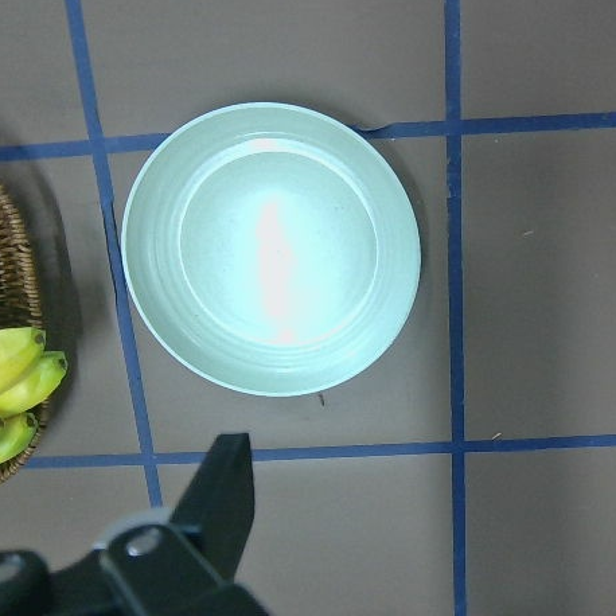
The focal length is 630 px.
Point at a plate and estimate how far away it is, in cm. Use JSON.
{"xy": [271, 246], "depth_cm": 43.2}
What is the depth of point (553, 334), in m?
0.454
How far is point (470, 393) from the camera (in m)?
0.467
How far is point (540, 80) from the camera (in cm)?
40.6
